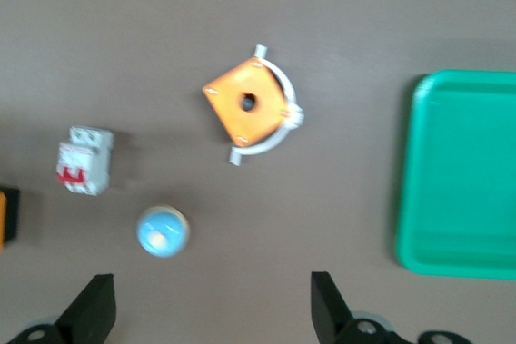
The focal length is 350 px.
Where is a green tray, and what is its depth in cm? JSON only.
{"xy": [462, 199], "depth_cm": 46.6}
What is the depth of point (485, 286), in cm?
48.4
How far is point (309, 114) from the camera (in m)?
0.46
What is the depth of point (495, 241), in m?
0.47
